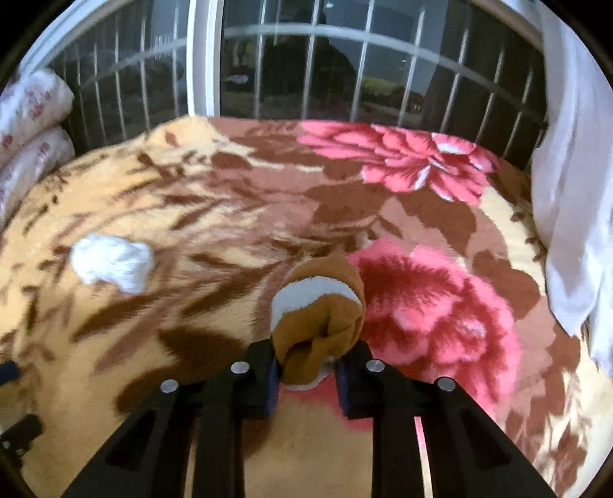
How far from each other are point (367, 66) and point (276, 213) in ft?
1.384

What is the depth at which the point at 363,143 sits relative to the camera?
0.333 meters

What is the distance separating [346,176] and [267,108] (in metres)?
0.338

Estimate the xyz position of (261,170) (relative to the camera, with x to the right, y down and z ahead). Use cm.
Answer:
(-5.7, -11.5, 26.3)

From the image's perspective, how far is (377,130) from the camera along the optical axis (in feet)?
1.139

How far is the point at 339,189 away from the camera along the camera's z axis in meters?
0.248

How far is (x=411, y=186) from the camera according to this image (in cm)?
26.5

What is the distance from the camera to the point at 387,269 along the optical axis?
0.177 metres

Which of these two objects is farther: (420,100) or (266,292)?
(420,100)

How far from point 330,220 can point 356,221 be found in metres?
0.025

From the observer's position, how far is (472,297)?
16.5cm

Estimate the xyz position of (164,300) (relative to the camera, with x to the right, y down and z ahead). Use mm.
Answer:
(-99, 24, 140)

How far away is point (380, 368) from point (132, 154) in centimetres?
44.6

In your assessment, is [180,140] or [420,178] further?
[180,140]

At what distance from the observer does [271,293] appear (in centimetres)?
15.5

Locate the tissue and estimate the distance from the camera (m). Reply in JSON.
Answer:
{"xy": [113, 261], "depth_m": 0.121}

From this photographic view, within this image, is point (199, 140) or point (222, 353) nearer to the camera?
point (222, 353)

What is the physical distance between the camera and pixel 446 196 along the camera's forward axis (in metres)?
0.261
